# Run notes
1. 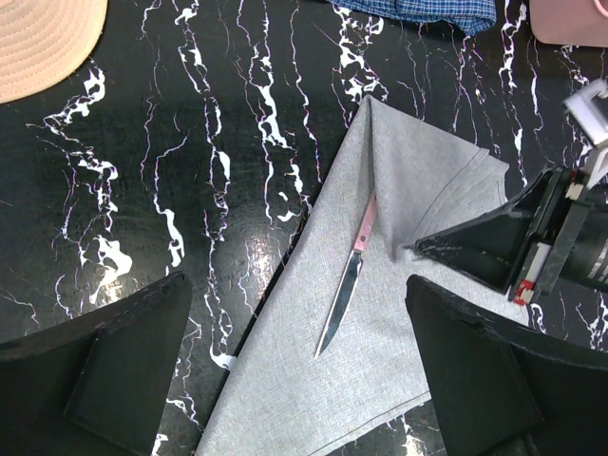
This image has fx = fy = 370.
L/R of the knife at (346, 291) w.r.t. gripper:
right
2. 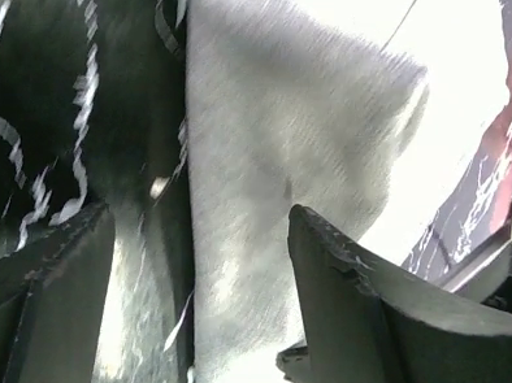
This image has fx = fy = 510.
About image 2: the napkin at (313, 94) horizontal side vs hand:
right
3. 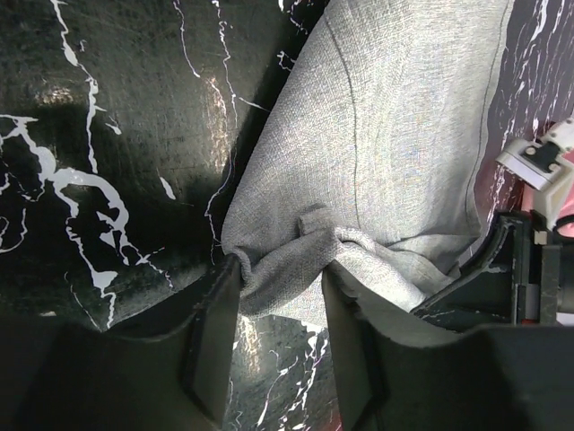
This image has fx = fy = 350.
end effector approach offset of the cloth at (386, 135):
9 centimetres
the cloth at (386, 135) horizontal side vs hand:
right
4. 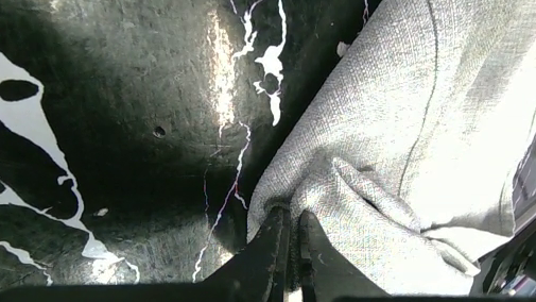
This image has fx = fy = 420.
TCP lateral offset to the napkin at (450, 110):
right by 8 centimetres
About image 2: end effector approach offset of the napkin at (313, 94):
2 centimetres
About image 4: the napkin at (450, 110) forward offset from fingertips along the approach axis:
8 centimetres
